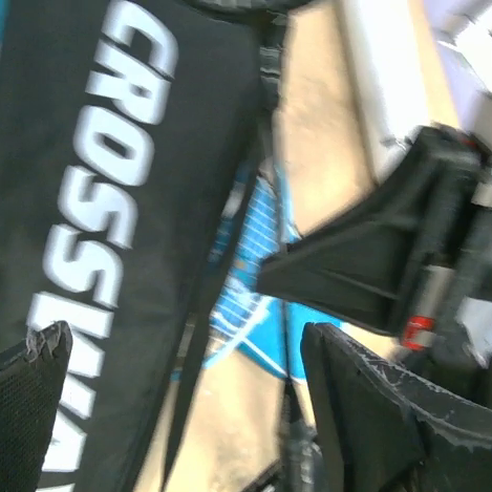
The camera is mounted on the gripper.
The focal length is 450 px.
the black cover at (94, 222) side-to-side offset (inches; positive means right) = -3.1
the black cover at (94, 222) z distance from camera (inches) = 12.1
